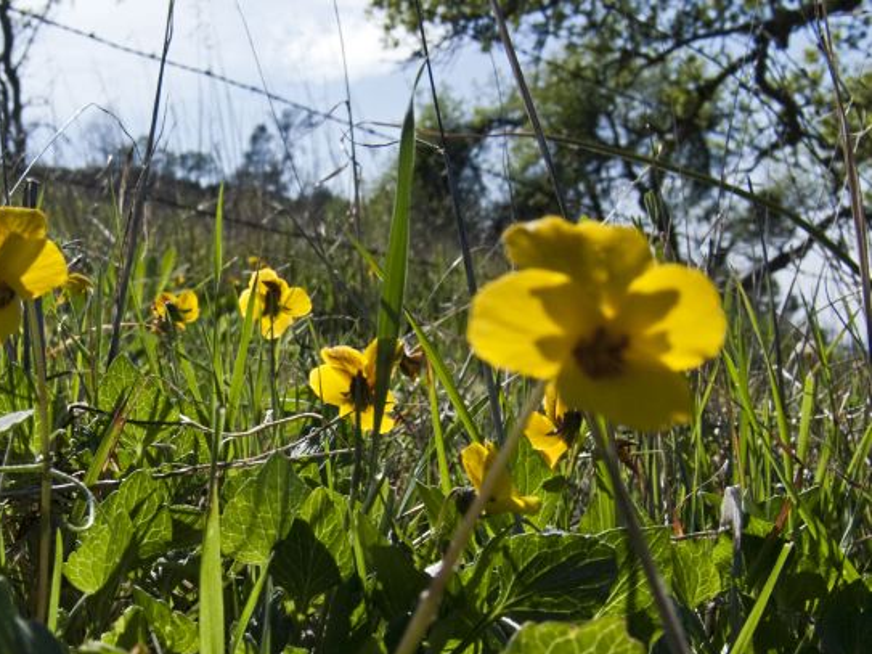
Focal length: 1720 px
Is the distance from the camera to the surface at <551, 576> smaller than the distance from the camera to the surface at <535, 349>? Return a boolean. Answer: False
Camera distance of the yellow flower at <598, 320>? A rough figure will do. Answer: Judging by eye, the yellow flower at <598, 320> is 0.23m from the camera.
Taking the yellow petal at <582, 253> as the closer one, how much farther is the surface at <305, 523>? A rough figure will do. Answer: The surface at <305, 523> is more remote from the camera than the yellow petal at <582, 253> by 0.09m.
